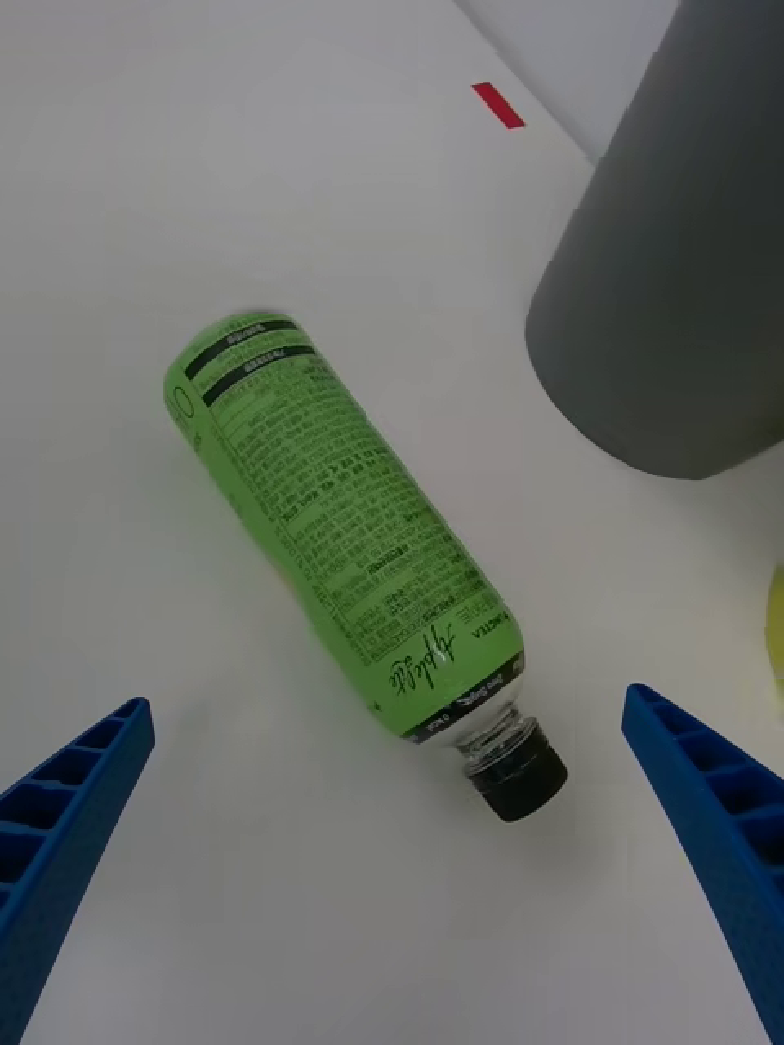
Input: Roughly where is the green plastic bottle relative to the camera, in cm? Use x right, y down, z forward for the axes and give x, y, z.
Output: [-1.5, 0.5, 21.4]
